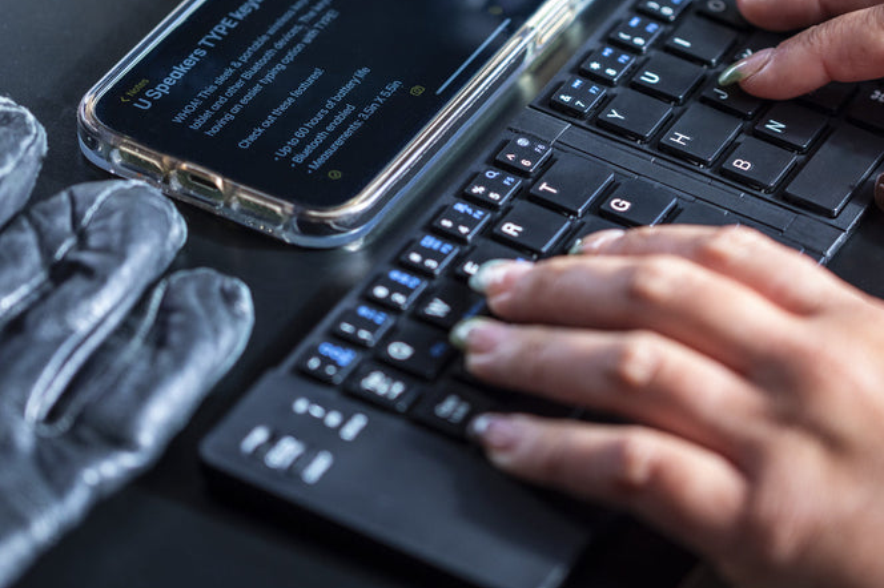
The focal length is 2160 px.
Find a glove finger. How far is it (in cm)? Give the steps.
Location: (159, 369)
Edge pixels: (84, 446), (236, 278)
Size in pixels = sqrt((236 - 84)**2 + (446 - 278)**2) = 227 px
Real size ~ 5.0 cm
Depth = focal length * real size / size in pixels = 2160 * 5.0 / 227 = 47.6 cm
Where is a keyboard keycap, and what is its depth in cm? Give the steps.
Location: (836, 170)
Edge pixels: (798, 204), (874, 135)
Size in pixels = sqrt((874 - 798)**2 + (204 - 135)**2) = 103 px
Real size ~ 2.5 cm
Depth = focal length * real size / size in pixels = 2160 * 2.5 / 103 = 52.4 cm
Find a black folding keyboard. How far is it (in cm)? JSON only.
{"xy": [561, 192], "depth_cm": 51.9}
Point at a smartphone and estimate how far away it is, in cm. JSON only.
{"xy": [354, 39], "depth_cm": 55.5}
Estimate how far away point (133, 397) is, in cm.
47.0
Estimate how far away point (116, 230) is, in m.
0.497
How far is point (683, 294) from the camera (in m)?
0.475
